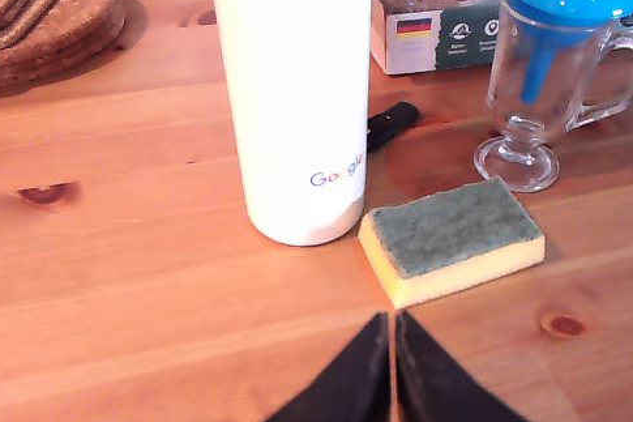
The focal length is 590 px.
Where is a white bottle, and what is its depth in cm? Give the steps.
Location: (291, 52)
Opposite edges: (223, 64), (368, 64)
Size in the image = 368 − 223 = 145 px
Physical size ≈ 6.5 cm
Depth = focal length × physical size / size in the image = 590 × 6.5 / 145 = 26.4 cm
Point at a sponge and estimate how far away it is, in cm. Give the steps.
Location: (452, 239)
Opposite edges: (370, 263), (530, 218)
Size in the image = √((530 − 370)² + (263 − 218)²) = 166 px
Physical size ≈ 8.6 cm
Depth = focal length × physical size / size in the image = 590 × 8.6 / 166 = 30.6 cm
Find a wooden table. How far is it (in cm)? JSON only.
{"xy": [142, 273], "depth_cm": 31.4}
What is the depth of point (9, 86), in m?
0.440
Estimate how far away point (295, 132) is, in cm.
27.4
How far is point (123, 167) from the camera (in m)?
0.374
